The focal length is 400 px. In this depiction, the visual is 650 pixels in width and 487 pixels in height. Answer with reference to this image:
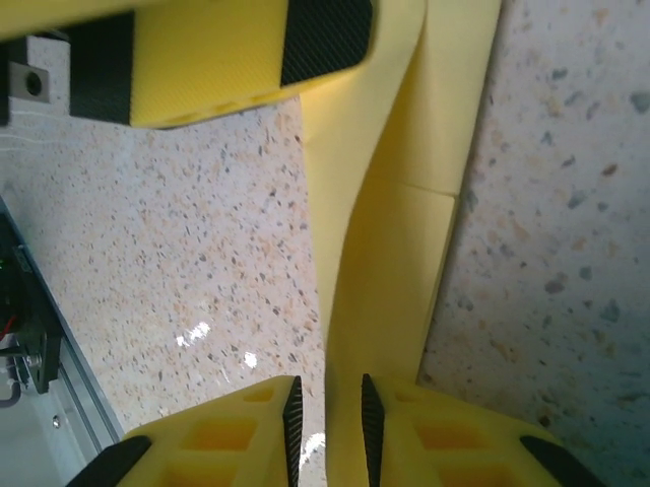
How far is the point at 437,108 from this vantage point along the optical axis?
87 millimetres

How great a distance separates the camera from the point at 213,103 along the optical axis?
0.322 ft

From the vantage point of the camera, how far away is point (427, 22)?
86 millimetres

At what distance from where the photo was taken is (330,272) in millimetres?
112

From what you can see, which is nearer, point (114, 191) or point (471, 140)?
point (471, 140)

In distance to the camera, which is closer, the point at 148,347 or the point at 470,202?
the point at 470,202

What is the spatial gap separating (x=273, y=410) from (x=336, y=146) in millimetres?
67

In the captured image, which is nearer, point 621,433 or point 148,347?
point 621,433

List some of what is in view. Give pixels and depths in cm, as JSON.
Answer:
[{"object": "counter", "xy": [183, 254], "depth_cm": 16.8}]

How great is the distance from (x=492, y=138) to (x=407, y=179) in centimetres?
2.0

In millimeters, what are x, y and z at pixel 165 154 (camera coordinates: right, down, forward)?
(-70, -41, 173)

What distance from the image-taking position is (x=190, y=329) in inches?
6.62

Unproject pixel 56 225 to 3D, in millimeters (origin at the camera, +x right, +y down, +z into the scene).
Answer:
(-196, -16, 286)

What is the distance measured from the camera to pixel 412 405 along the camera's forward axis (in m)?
0.073

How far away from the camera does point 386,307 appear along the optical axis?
10.0cm

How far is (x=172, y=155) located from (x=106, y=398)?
6.57 inches

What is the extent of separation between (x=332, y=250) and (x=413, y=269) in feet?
0.084

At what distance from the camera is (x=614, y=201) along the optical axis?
6.9 centimetres
